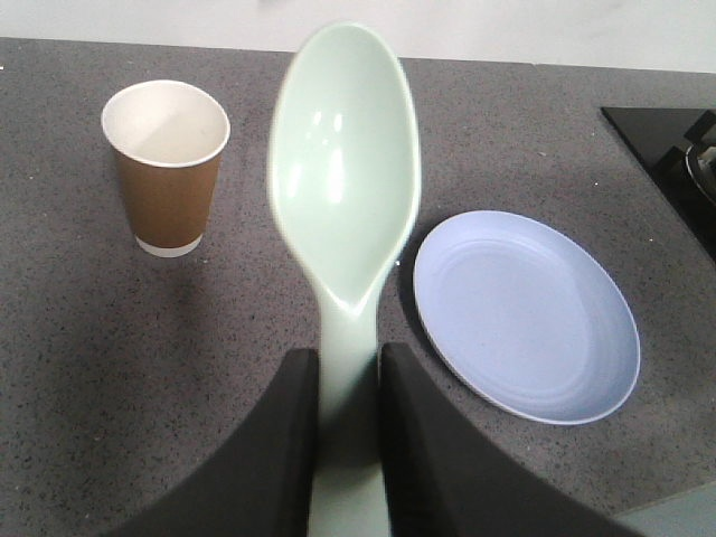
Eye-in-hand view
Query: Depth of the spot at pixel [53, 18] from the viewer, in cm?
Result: I'd estimate 59.9 centimetres.
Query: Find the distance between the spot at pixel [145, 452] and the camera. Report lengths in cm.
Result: That's 38.3 centimetres.
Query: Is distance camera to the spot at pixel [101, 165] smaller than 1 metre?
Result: Yes
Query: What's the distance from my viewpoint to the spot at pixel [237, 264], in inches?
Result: Depth: 19.4 inches.
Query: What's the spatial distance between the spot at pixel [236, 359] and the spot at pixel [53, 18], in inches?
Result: roughly 17.1 inches
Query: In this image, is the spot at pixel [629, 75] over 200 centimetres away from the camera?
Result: No
